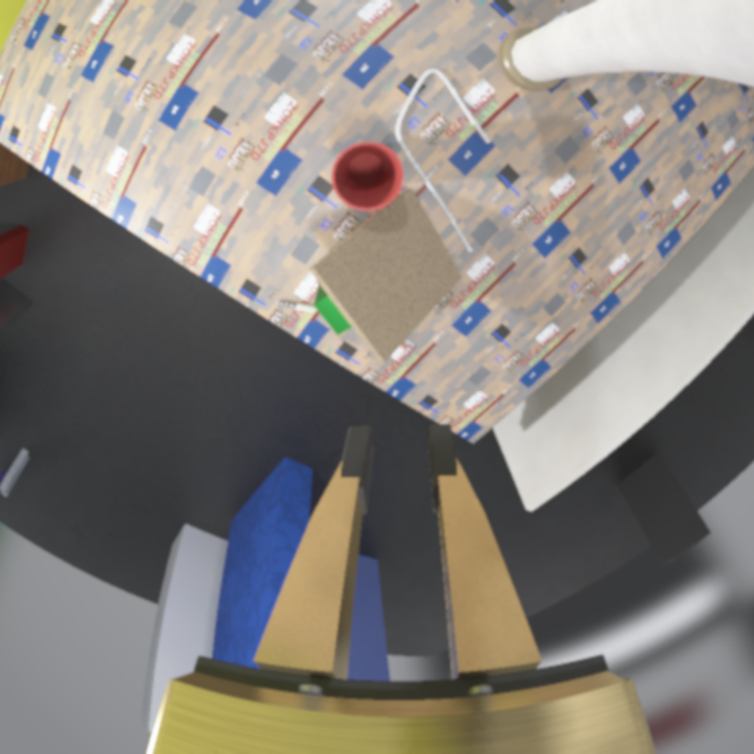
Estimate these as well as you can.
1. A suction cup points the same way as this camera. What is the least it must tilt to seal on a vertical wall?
54 degrees.
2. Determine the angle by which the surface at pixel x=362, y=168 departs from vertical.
90 degrees.
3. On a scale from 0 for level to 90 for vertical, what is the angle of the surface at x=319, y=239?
0 degrees.
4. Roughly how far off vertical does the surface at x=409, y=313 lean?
52 degrees.
